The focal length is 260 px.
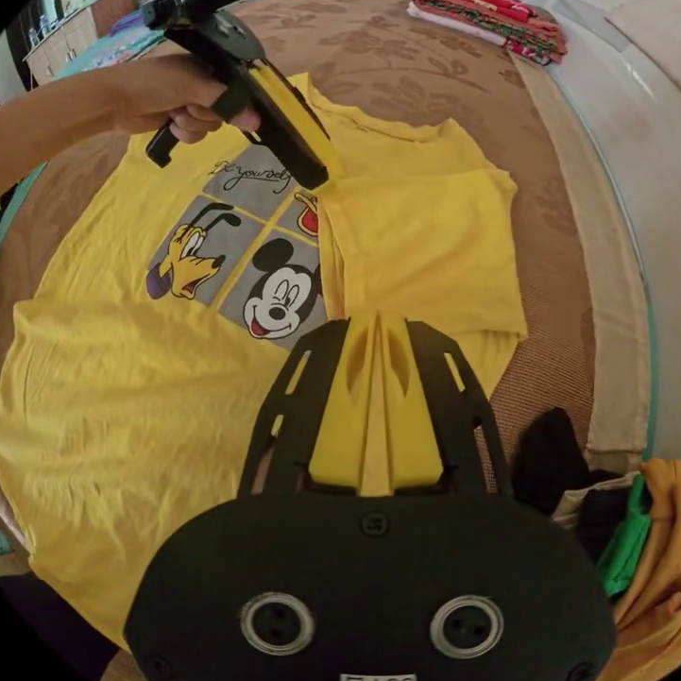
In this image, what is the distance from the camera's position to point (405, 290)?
31.6 centimetres

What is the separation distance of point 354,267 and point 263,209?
0.164 metres

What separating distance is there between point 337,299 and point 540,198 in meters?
0.453

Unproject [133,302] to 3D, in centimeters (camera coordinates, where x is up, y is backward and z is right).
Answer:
(4.6, -31.3, -29.7)

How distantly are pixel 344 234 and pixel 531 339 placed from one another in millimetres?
305

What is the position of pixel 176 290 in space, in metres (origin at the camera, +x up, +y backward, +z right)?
(0.062, -0.317, -0.223)

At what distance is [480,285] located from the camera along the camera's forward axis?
1.028 feet

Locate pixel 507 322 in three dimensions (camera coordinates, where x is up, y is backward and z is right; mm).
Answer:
(20, -294, 213)

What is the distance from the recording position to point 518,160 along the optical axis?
38.9 cm

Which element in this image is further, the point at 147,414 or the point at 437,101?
the point at 437,101

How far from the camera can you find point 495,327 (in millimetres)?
294

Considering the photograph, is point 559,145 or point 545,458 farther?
point 559,145

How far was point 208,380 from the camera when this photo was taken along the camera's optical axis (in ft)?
0.971

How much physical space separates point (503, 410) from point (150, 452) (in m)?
0.456

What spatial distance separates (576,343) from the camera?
0.317m

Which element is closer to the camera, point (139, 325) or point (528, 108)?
point (139, 325)

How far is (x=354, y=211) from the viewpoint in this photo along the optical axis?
1.117 feet

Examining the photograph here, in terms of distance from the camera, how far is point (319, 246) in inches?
13.08

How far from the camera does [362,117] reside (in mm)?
394

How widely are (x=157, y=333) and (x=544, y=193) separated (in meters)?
0.713

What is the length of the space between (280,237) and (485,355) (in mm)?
309
